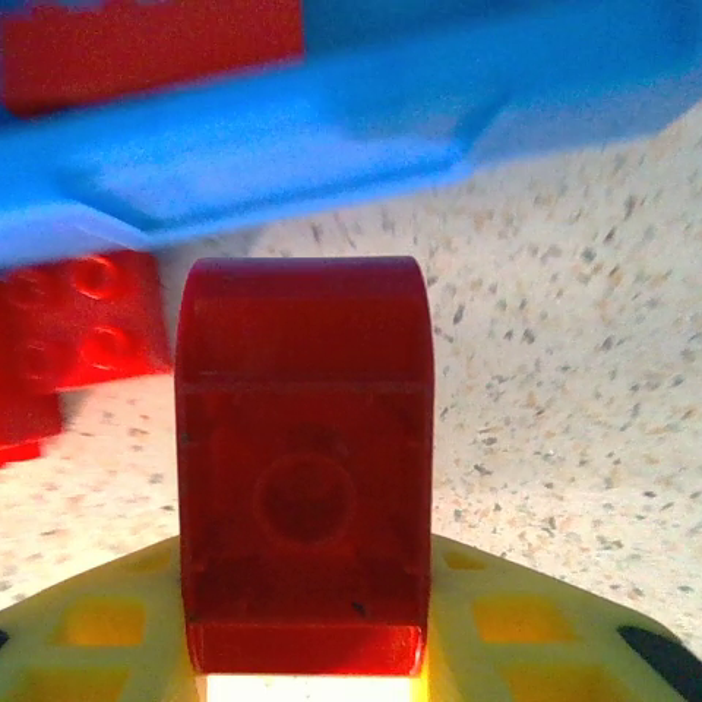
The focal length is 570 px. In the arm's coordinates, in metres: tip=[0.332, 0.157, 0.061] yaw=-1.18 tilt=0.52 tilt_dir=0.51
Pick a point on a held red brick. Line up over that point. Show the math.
Held red brick: at (302, 484)
Spot straight below the gripper: (309, 569)
Offset right in the picture ≈ 0.001 m
Offset up in the picture ≈ 0.017 m
Picture right, in the arm's axes = (cos(yaw), sin(yaw)) = (cos(-1.18), sin(-1.18)) = (0.381, -0.925)
Picture up, in the arm's axes = (-sin(yaw), cos(yaw)) = (0.925, 0.381)
Move = offset right · picture right + offset up · picture up = 0.001 · (0.381, -0.925) + 0.017 · (0.925, 0.381) = (0.016, 0.006) m
New position = tip + move = (0.332, 0.157) + (0.016, 0.006) = (0.348, 0.163) m
Length of the move = √(0.016² + 0.006²) = 0.017 m
Already lined up (within 0.02 m)? 0.017 < 0.02, so yes
